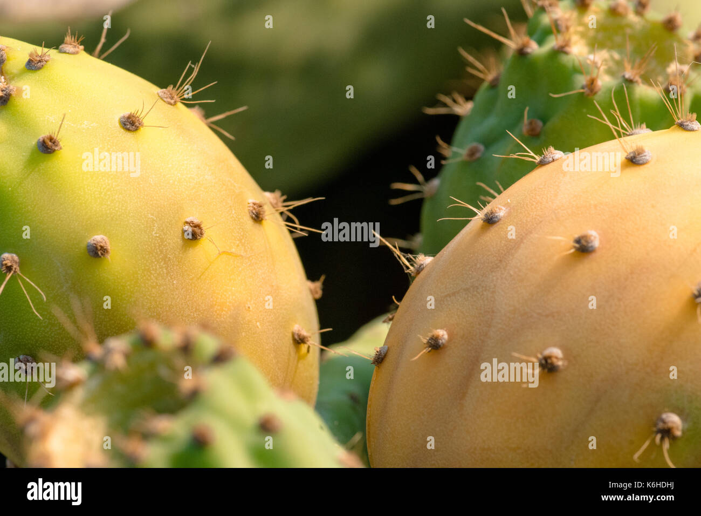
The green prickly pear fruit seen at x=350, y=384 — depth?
Approximately 18.3 cm.
